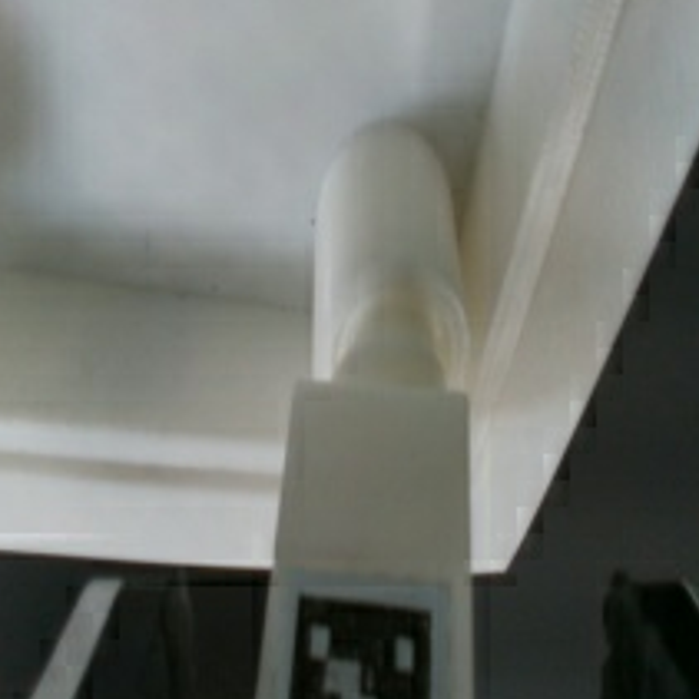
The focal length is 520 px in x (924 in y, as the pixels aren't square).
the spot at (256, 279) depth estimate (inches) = 5.2
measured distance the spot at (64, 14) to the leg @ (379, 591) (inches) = 3.4
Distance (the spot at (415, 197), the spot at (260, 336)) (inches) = 1.8
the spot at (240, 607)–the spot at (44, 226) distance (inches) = 4.6
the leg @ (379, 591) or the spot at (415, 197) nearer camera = leg @ (379, 591)
